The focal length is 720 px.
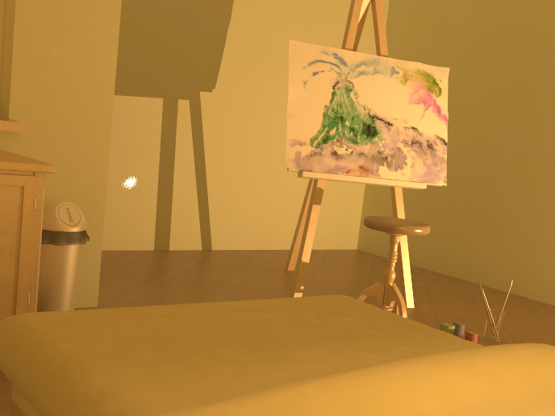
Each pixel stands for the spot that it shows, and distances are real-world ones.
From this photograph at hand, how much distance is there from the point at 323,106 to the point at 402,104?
1.70 feet

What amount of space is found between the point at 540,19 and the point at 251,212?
2.52 meters

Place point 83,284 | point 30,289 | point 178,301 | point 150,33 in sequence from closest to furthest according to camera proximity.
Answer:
point 30,289 → point 83,284 → point 178,301 → point 150,33

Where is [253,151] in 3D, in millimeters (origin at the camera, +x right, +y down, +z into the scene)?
(-182, -431, 5558)

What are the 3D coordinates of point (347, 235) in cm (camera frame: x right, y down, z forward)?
(61, 25, 627)

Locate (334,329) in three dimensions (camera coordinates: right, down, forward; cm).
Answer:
(15, 32, 187)

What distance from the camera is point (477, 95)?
537 centimetres

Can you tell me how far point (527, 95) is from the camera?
5.02 m

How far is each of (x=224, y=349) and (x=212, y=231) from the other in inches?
152

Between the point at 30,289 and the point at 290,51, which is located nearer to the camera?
the point at 30,289

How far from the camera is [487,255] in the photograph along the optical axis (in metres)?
5.24

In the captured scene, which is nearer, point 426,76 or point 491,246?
point 426,76

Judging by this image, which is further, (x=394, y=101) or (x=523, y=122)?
(x=523, y=122)

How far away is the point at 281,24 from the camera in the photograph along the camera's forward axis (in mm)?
5537

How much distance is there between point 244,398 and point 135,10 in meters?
4.11

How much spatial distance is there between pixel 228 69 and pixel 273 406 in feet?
14.4

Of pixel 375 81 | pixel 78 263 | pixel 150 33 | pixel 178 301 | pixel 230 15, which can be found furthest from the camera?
pixel 230 15

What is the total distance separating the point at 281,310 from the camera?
2.01 m

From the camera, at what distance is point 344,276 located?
4.97m

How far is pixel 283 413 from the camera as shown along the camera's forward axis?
1.16 metres

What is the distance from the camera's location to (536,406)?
145cm

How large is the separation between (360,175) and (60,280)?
1.79 metres

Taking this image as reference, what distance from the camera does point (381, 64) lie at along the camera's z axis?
13.7ft
